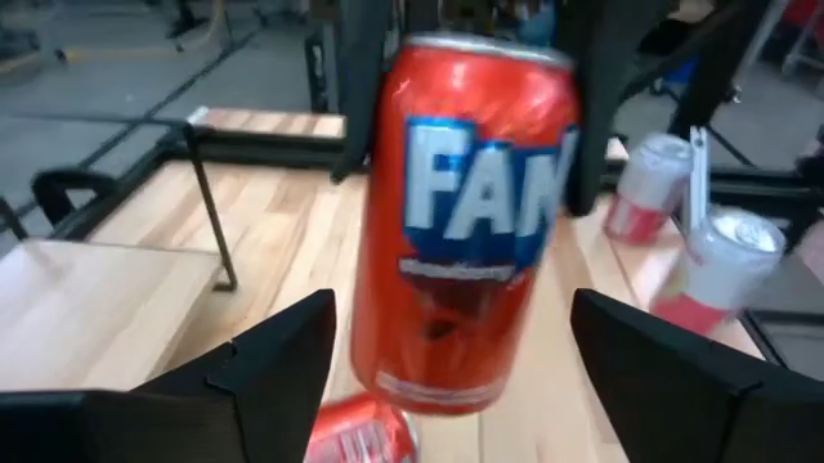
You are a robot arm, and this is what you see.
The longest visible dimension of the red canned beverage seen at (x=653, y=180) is one hundred thirty-eight millimetres.
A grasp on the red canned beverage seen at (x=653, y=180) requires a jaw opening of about seventy millimetres.
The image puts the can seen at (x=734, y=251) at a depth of three hundred forty-four millimetres.
